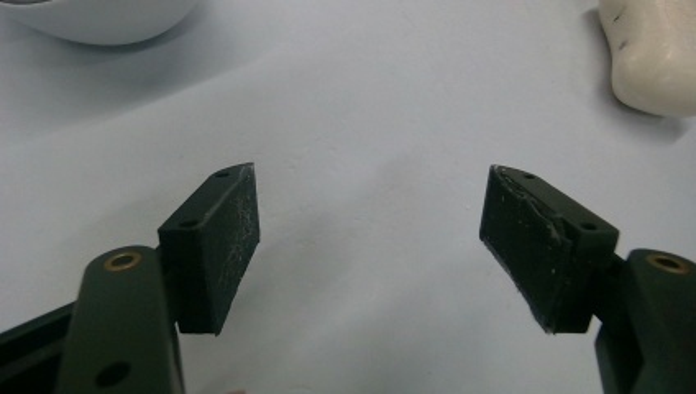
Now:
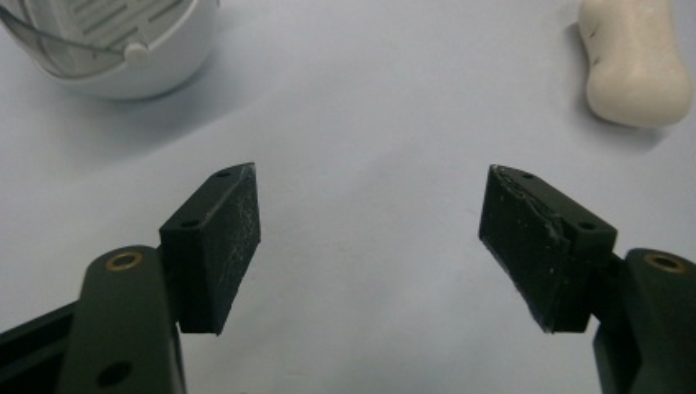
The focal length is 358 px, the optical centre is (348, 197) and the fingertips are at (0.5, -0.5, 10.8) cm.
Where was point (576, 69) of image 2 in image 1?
[598, 55]
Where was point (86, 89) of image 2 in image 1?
[33, 20]
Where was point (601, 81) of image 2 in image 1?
[631, 64]
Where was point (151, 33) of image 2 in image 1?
out of view
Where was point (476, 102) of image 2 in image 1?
[496, 82]
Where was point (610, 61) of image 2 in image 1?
[640, 43]
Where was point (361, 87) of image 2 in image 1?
[373, 57]
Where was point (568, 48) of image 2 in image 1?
[588, 33]
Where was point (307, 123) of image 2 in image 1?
[313, 92]
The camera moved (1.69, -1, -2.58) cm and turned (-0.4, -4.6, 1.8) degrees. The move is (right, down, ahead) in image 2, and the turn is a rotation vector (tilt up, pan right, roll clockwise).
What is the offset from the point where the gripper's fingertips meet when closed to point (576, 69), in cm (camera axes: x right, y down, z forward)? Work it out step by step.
Same point in image 1: (598, 55)
Lens distortion: small
With the camera's turn undone = (598, 55) rotated by (0.4, 4.6, -1.8) degrees = (639, 34)
Disparity in x = 639 - 576 = 63 px
Pixels from centre = 639 - 348 = 291 px
Depth = (focal length × move right - pixels from centre × move ahead) / disparity = (358 × 1.69 - 291 × (-2.58)) / 63 = (605.02 - (-750.78)) / 63 = 1355.8 / 63 = 21.5 cm
Right of the camera ≈ 13.9 cm
Down from the camera ≈ -7.8 cm
From the fingertips = (right, down, depth) - fingertips = (13.9, -7.8, 21.5) - (0.5, -0.5, 10.8) = (13.4, -7.3, 10.7) cm
Between the fingers? no
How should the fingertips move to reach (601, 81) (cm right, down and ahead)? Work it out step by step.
Same point in image 1: (631, 64)
Lens distortion: small
With the camera's turn undone = (631, 64) rotated by (0.4, 4.6, -1.8) degrees = (677, 42)
Disparity in x = 677 - 601 = 76 px
Pixels from centre = 677 - 348 = 329 px
Depth = (focal length × move right - pixels from centre × move ahead) / disparity = (358 × 1.69 - 329 × (-2.58)) / 76 = (605.02 - (-848.82)) / 76 = 1453.84 / 76 = 19.1 cm
Right of the camera ≈ 13.7 cm
Down from the camera ≈ -6.3 cm
From the fingertips = (right, down, depth) - fingertips = (13.7, -6.3, 19.1) - (0.5, -0.5, 10.8) = (13.2, -5.8, 8.3) cm
Between the fingers? no
